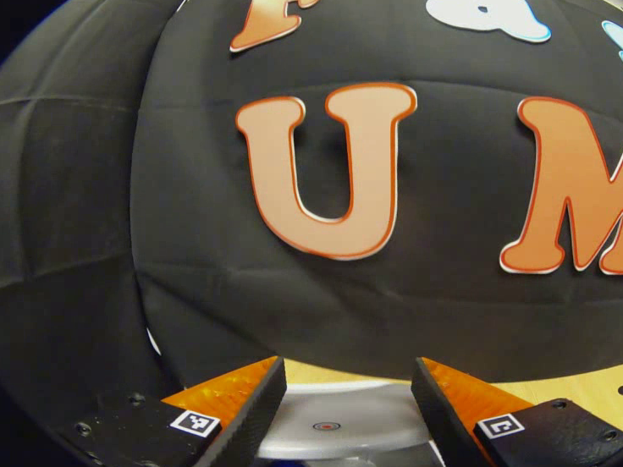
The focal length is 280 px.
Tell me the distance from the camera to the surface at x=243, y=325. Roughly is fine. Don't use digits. Six hundred eleven millimetres.
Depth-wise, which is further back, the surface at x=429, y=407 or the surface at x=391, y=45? The surface at x=391, y=45.
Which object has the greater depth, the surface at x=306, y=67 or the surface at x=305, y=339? The surface at x=305, y=339.
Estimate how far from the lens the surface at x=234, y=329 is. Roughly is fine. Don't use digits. Six hundred twenty-five millimetres.
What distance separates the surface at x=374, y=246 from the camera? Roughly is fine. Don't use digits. Four hundred forty-five millimetres.
